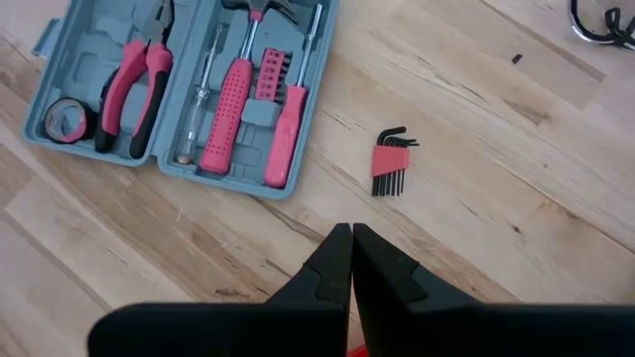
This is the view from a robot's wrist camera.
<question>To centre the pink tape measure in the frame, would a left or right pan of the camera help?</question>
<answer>left</answer>
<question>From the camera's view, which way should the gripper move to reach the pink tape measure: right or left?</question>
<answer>left</answer>
